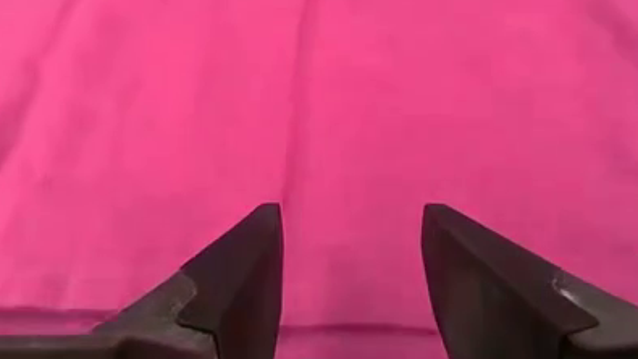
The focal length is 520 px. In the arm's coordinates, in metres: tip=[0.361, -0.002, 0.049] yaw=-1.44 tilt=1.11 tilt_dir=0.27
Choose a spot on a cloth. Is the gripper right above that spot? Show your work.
Cloth: pixel (351, 232)
Going straight down, the gripper lands at: (380, 306)
Gap right in the image ≈ -0.006 m
Gap up in the image ≈ 0.022 m
Image right, in the arm's axes = (cos(yaw), sin(yaw)) = (cos(-1.44), sin(-1.44)) = (0.130, -0.991)
Image up, in the arm's axes = (-sin(yaw), cos(yaw)) = (0.991, 0.130)
Move = gap right × image right + gap up × image up = -0.006 × (0.130, -0.991) + 0.022 × (0.991, 0.130) = (0.021, 0.009) m
New position = tip + move = (0.361, -0.002) + (0.021, 0.009) = (0.382, 0.007) m
Length of the move = √(0.021² + 0.009²) = 0.023 m
Lined up (within 0.02 m)? 0.023 ≥ 0.02, so no
